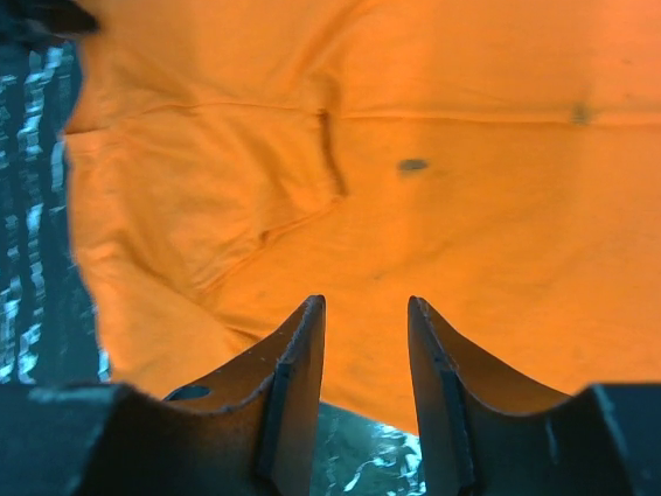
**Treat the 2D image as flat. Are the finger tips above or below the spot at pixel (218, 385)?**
above

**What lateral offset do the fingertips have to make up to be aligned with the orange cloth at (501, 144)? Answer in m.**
right by 0.086m

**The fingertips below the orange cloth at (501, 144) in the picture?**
yes

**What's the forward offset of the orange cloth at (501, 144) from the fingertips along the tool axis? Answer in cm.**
about 15.6cm

